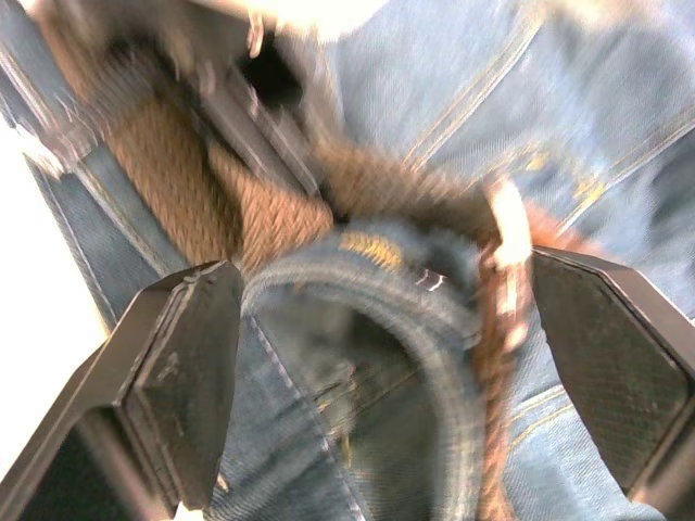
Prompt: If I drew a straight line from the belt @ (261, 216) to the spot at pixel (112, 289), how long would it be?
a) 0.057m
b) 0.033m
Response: a

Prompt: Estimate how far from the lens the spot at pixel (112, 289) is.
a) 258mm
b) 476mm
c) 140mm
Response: c

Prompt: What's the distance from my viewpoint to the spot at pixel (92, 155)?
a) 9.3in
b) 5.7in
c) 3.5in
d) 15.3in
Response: b

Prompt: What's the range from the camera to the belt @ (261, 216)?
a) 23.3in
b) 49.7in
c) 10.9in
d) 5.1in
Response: d

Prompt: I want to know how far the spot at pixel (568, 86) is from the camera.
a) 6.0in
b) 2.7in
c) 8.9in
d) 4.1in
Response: c

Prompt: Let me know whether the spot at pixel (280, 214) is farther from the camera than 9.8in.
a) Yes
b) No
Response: b

